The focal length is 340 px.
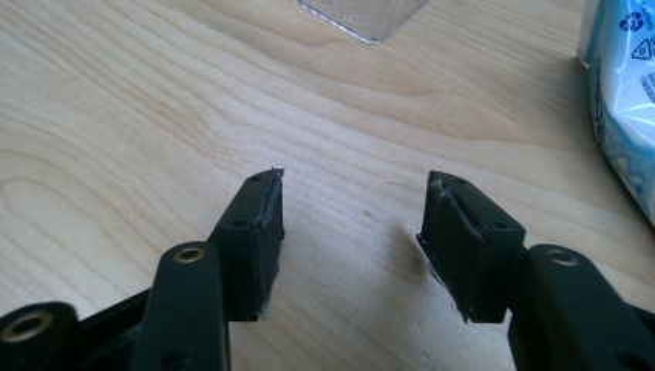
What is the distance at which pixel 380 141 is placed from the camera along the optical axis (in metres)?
0.133

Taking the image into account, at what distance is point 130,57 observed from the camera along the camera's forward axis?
5.64 inches

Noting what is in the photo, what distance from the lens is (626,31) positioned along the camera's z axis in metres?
0.116

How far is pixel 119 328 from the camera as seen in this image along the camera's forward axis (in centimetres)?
6.1

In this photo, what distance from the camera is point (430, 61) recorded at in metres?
0.157

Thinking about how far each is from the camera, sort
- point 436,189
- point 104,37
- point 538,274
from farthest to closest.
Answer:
point 104,37 → point 436,189 → point 538,274

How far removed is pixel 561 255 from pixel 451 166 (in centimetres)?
6.8

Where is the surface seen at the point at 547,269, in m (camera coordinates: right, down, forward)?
(0.041, 0.016, 0.062)

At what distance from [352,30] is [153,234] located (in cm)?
12.3

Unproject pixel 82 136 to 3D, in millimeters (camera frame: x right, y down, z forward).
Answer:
(-91, -18, 124)

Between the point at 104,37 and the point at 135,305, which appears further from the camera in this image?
the point at 104,37

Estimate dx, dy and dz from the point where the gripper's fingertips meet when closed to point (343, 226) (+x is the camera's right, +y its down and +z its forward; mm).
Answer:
(-3, 8, 3)

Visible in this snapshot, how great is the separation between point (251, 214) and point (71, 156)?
90mm

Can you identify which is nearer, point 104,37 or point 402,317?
point 402,317

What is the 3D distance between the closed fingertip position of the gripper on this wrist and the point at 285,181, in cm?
2.7

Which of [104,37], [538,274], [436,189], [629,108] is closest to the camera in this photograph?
[538,274]

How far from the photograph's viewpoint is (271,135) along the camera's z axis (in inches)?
5.13

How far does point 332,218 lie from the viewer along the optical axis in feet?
0.382

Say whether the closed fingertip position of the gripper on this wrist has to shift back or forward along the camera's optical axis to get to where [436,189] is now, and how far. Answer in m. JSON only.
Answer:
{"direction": "back", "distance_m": 0.022}

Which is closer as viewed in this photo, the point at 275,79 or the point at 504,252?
the point at 504,252

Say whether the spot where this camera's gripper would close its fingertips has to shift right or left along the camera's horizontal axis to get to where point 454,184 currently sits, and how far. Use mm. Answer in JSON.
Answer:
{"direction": "right", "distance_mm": 25}

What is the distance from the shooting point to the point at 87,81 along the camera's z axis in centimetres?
13.6

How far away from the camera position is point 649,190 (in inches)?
4.48

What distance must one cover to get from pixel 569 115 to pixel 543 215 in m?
0.056

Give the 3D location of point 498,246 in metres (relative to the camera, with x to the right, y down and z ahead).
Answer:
(0.035, 0.013, 0.069)

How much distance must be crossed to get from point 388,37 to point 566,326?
0.145 m

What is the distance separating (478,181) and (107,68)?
15.7 cm
